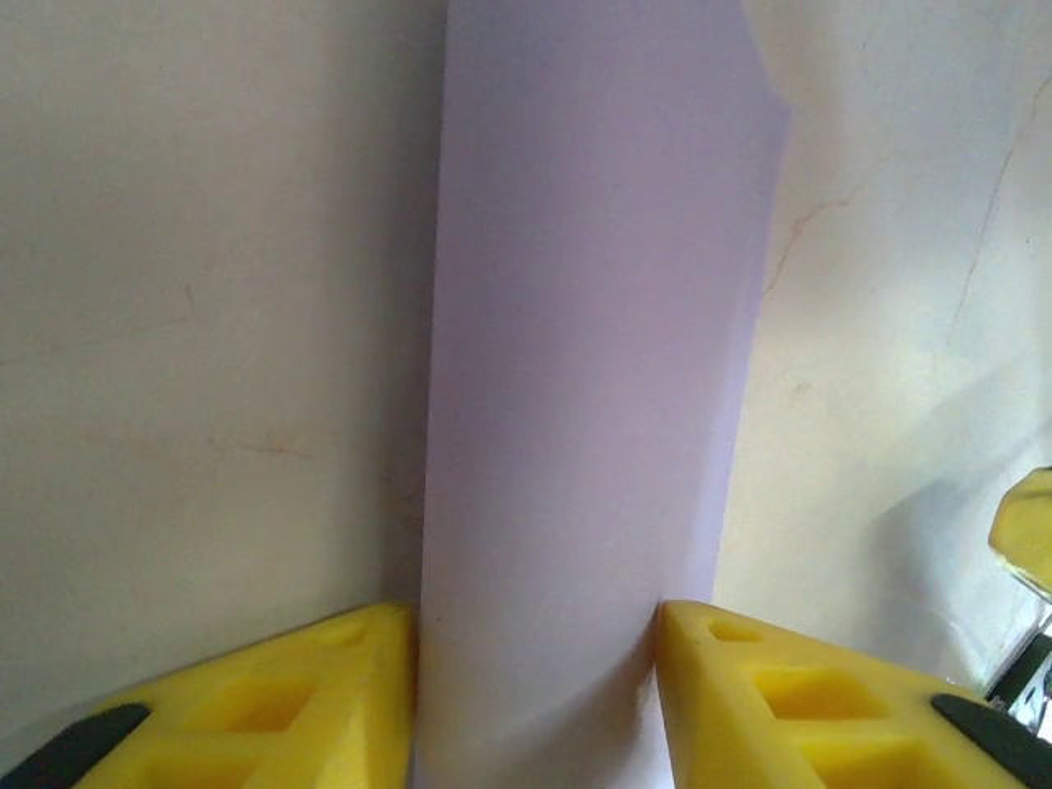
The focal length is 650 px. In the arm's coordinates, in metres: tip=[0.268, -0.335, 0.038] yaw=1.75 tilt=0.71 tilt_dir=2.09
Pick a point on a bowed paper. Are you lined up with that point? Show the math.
Bowed paper: pixel (592, 329)
Spot straight below the gripper: (537, 634)
Gap right in the image ≈ 0.010 m
Gap up in the image ≈ 0.043 m
Image right, in the arm's axes = (cos(yaw), sin(yaw)) = (cos(1.75), sin(1.75)) = (-0.178, 0.984)
Image up, in the arm's axes = (-sin(yaw), cos(yaw)) = (-0.984, -0.178)
Move = gap right · image right + gap up · image up = 0.010 · (-0.178, 0.984) + 0.043 · (-0.984, -0.178) = (-0.044, 0.002) m
New position = tip + move = (0.268, -0.335) + (-0.044, 0.002) = (0.224, -0.333) m
Length of the move = √((-0.044)² + 0.002²) = 0.044 m
Lined up (within 0.02 m)? 0.044 ≥ 0.02, so no
